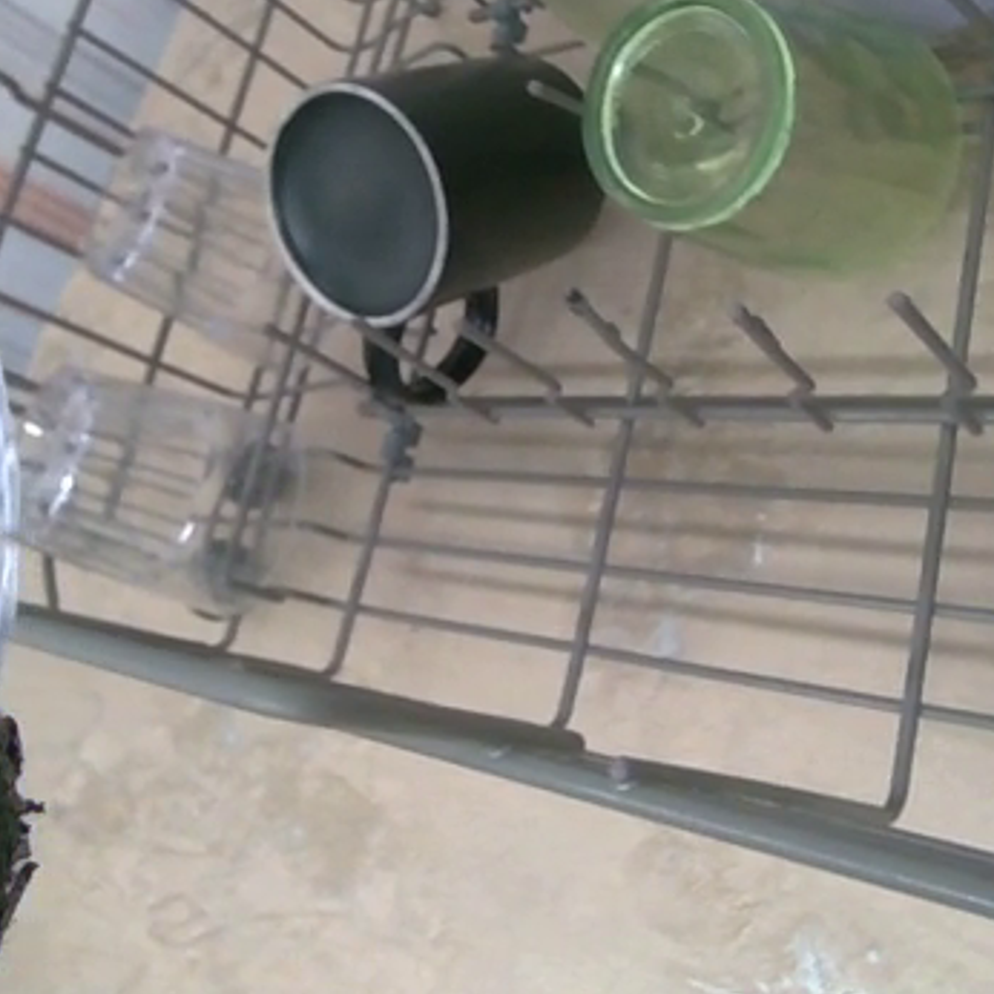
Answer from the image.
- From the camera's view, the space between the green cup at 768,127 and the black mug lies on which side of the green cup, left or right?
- left
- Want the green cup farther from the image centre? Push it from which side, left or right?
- left
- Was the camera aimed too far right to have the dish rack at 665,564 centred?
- no
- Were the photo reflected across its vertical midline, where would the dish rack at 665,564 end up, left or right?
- left
